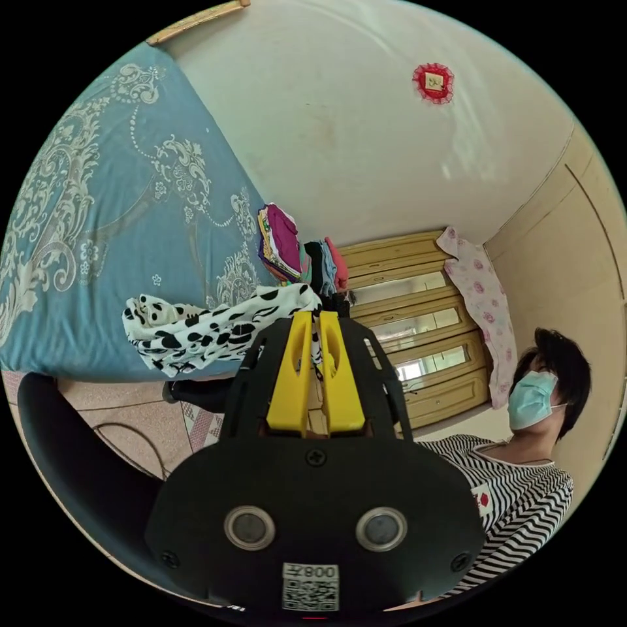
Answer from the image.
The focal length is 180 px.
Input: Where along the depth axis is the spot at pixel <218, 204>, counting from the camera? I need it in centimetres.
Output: about 82 cm
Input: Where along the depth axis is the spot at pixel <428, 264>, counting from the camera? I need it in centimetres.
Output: about 234 cm
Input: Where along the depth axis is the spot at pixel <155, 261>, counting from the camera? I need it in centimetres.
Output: about 43 cm
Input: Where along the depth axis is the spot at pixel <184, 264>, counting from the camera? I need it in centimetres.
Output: about 57 cm
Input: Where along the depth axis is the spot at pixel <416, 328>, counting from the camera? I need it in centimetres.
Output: about 232 cm
